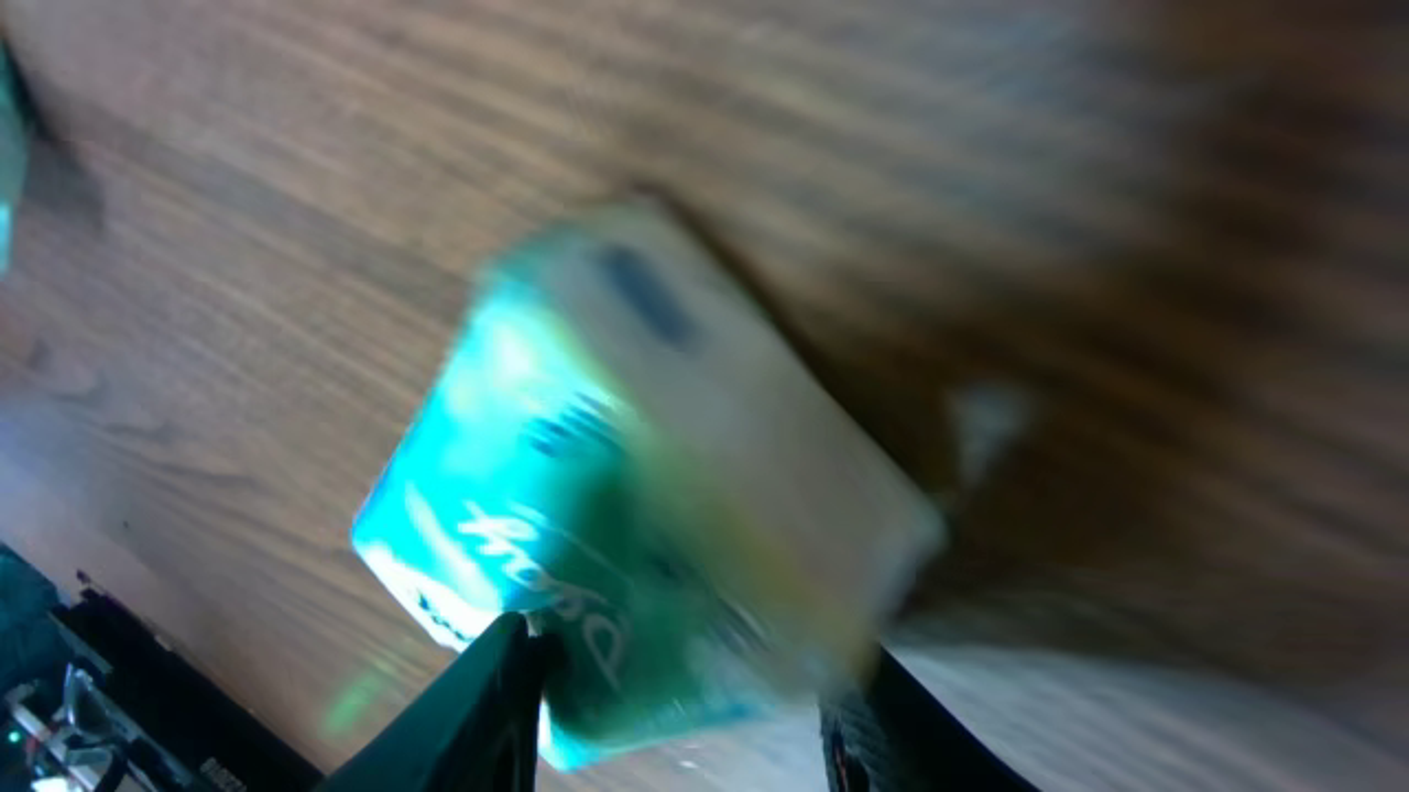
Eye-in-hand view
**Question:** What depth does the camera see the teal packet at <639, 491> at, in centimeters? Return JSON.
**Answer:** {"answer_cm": 7.5}

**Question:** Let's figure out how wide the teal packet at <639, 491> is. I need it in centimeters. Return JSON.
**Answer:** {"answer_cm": 5.5}

